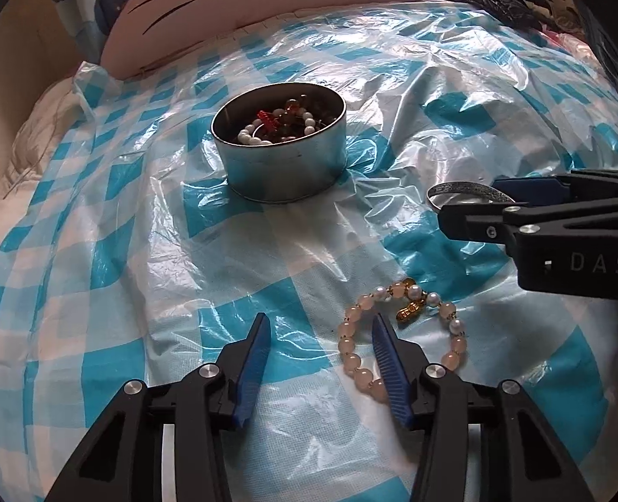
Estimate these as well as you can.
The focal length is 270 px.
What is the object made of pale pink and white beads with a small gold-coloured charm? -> It is a beaded bracelet.
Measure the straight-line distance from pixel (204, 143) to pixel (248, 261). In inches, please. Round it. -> 6 in
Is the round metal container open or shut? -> Open, with no lid on
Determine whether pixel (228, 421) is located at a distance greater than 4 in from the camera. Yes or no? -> no
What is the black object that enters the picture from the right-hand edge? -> Part of another robotic gripper
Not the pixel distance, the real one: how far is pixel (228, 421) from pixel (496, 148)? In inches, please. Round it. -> 10 in
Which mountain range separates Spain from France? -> The Pyrenees
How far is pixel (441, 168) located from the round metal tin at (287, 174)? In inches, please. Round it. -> 4 in
